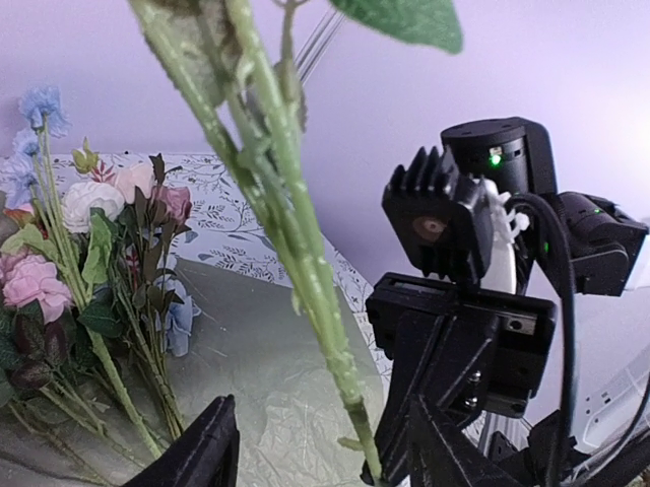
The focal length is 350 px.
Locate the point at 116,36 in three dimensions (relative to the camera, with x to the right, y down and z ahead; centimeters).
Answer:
(-27.4, -27.1, 35.1)

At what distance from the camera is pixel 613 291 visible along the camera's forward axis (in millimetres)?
179

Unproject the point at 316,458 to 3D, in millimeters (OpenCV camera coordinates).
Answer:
(-5, 208, 284)

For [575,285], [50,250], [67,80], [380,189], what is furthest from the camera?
[380,189]

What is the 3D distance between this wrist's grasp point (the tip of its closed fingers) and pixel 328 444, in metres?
0.257

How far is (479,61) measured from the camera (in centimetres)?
50.1

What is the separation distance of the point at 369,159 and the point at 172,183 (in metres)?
0.357

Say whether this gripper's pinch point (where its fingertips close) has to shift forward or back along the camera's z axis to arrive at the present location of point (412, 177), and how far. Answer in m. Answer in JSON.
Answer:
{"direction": "forward", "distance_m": 0.021}

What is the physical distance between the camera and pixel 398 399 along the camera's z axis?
0.435 ft

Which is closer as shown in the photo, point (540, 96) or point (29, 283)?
point (29, 283)

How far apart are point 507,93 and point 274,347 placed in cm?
52.5

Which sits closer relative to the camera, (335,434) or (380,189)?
(335,434)

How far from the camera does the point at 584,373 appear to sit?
1.606 feet

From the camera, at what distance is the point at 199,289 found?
36.8 cm

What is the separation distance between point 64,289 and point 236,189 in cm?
40.7

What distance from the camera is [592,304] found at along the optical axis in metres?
0.472

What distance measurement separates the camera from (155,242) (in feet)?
0.997

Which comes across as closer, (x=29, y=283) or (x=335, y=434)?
(x=29, y=283)

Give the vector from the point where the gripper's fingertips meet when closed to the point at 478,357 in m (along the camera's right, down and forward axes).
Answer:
(0.067, -0.001, 0.038)

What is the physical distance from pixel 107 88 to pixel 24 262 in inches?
12.41

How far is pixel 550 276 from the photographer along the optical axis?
8.17 inches

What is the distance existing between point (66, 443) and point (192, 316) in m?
0.181

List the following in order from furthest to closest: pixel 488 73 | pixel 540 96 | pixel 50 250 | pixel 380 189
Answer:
pixel 380 189
pixel 488 73
pixel 540 96
pixel 50 250

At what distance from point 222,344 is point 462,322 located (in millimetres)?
257

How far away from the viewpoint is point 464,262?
0.125 meters

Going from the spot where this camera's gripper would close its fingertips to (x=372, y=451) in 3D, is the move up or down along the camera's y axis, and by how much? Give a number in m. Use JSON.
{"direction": "down", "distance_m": 0.027}

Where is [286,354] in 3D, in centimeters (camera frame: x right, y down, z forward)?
(-3.7, 12.2, 35.0)
